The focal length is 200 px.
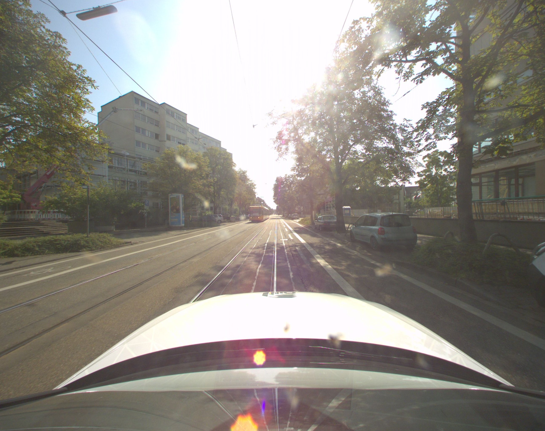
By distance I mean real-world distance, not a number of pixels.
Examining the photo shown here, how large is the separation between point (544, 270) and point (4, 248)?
1528 cm

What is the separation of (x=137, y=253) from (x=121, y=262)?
180 centimetres

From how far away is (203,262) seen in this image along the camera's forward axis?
6.41 m

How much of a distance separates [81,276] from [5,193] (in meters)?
23.3

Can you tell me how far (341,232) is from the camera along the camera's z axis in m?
14.6

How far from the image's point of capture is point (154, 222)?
86.2 feet

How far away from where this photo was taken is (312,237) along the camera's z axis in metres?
13.2

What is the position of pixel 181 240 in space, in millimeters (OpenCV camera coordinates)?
(-5904, 1580, 12751)

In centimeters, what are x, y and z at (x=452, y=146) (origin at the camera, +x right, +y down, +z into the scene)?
(460, -174, 532)

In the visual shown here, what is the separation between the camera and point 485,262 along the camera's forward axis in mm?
4462

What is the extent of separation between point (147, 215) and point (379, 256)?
26.2 meters

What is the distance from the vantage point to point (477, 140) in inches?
208

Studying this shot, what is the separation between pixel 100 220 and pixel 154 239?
10907 millimetres

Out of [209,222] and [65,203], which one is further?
[209,222]

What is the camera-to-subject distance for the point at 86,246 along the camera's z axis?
947 cm

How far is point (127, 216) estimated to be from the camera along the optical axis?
939 inches

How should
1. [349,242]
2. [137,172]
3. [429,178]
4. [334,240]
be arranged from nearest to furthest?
[349,242]
[334,240]
[137,172]
[429,178]

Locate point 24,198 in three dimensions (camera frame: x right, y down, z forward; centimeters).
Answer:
(-2558, -162, 2070)

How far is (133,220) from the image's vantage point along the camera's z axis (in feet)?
77.6

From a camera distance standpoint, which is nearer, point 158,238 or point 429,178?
point 158,238

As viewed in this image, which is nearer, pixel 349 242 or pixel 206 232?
pixel 349 242

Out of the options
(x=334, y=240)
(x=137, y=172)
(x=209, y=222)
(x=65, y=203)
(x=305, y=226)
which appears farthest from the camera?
(x=137, y=172)

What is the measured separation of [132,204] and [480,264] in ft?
90.3
